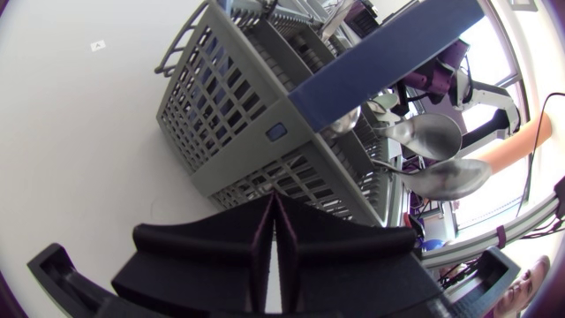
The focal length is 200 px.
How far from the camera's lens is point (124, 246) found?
0.352 feet

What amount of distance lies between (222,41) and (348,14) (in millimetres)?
1436

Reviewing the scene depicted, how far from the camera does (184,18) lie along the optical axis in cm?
24.5

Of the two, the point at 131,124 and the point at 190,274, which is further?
the point at 131,124

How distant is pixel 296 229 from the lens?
0.056 m

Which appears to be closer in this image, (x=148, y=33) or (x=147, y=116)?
(x=147, y=116)

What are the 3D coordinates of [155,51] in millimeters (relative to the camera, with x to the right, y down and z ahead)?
(-143, -112, 194)

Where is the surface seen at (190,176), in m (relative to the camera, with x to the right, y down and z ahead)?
(-0.073, 0.028, 0.163)

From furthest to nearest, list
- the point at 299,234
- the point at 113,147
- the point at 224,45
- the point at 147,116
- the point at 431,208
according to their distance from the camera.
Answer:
the point at 431,208 > the point at 147,116 > the point at 113,147 > the point at 224,45 > the point at 299,234

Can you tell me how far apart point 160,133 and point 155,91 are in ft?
0.163

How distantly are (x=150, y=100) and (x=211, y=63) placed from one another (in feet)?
0.384

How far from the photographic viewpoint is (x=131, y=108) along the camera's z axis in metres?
0.154

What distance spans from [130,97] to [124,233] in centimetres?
12.6

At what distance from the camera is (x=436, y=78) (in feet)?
0.720

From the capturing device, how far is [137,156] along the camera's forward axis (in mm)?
145

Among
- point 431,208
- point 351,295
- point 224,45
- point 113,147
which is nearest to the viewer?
point 351,295

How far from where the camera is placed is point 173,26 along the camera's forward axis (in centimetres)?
22.5

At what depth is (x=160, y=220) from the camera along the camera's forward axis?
13.7cm

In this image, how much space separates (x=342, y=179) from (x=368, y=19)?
4.933 feet

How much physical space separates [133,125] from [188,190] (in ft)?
0.260

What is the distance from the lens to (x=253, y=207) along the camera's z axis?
0.255 ft

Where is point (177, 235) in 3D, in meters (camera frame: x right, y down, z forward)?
(-0.023, 0.022, 0.041)

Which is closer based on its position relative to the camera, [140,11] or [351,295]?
[351,295]
